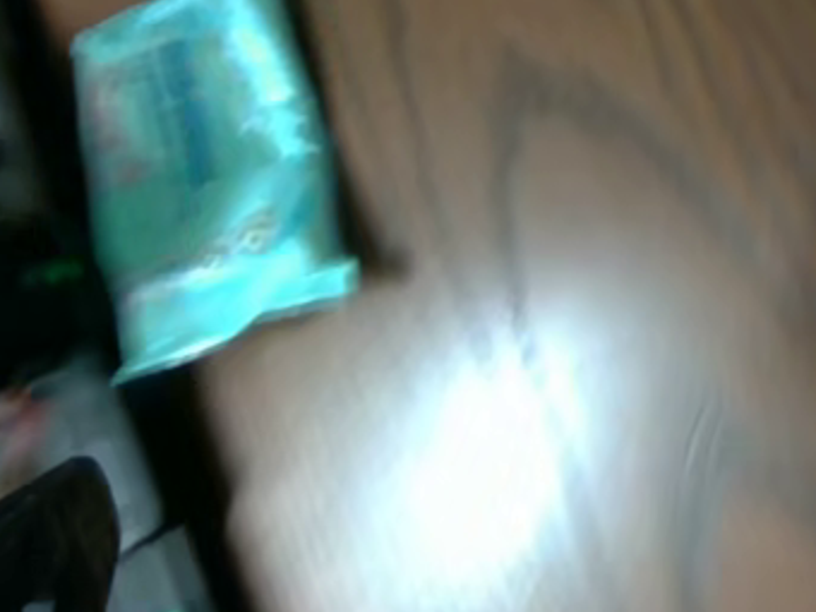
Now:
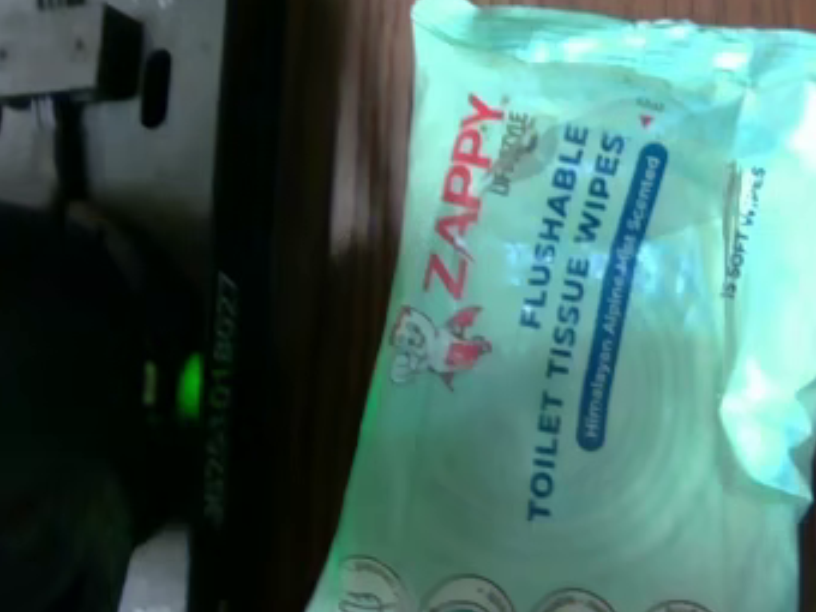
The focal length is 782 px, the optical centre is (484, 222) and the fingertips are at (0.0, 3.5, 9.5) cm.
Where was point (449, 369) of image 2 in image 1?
[131, 180]
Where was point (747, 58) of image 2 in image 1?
out of view
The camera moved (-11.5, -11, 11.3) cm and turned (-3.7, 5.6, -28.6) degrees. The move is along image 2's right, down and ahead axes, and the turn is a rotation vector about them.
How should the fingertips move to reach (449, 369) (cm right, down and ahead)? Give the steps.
Same point in image 1: (131, 180)
Lens distortion: small
With the camera's turn undone = (131, 180) rotated by (3.7, -5.6, 28.6) degrees = (114, -66)
Shift in y = -66 - 369 = -435 px
Pixels from centre = -66 - 222 = -288 px
Depth = (focal length × move down - pixels from centre × move ahead) / shift = (782 × (-11) - (-288) × 11.3) / (-435) = (-8602 - (-3254.4)) / (-435) = -5347.6 / (-435) = 12.3 cm
Right of the camera = (x - centre x) × depth / focal length = (449 - 484) × 12.3 / 782 = -0.6 cm
Down from the camera = (y - centre y) × depth / focal length = (369 - 222) × 12.3 / 782 = 2.3 cm
From the fingertips = (right, down, depth) - fingertips = (-0.6, 2.3, 12.3) - (0.0, 3.5, 9.5) = (-0.6, -1.2, 2.8) cm
Is that point where the fingertips would close? no
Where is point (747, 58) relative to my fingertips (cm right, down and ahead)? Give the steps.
Same point in image 1: out of view, so can't triangulate
Estimated depth ≈ 13.1 cm
Right of the camera = (x - centre x) × depth / focal length = (747 - 484) × 13.1 / 782 = 4.4 cm
Down from the camera = (y - centre y) × depth / focal length = (58 - 222) × 13.1 / 782 = -2.7 cm
From the fingertips = (right, down, depth) - fingertips = (4.4, -2.7, 13.1) - (0.0, 3.5, 9.5) = (4.4, -6.2, 3.6) cm
Is that point where the fingertips would close? no
